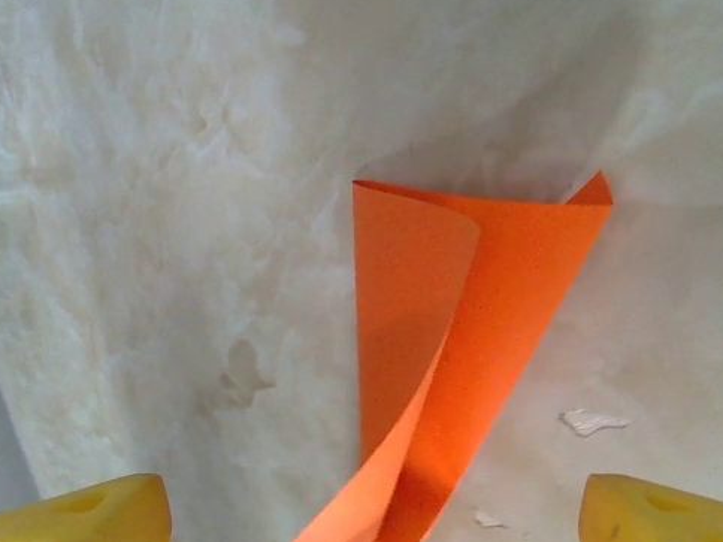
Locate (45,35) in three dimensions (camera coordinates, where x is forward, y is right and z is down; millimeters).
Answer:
(343, -183, -136)

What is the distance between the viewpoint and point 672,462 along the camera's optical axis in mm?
132

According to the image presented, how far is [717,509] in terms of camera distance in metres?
0.074

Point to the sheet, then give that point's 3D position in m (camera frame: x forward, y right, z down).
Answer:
[492,306], at (0.151, 0.034, 0.009)

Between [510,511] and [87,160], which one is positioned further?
[87,160]

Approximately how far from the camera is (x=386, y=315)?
18.4cm

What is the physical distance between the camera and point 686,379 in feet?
0.414

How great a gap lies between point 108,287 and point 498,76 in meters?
0.289

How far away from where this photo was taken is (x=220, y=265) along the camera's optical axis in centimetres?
25.7

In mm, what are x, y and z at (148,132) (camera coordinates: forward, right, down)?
(279, -100, -65)

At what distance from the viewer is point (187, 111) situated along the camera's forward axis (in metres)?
0.250

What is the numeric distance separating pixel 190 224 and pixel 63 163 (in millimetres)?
152

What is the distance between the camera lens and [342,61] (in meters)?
0.180

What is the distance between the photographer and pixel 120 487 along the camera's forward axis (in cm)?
8.4

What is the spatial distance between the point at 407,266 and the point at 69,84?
26.2cm

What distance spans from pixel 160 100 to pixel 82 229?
0.462ft

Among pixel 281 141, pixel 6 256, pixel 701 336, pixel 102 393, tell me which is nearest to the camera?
pixel 701 336

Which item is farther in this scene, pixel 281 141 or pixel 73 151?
pixel 73 151
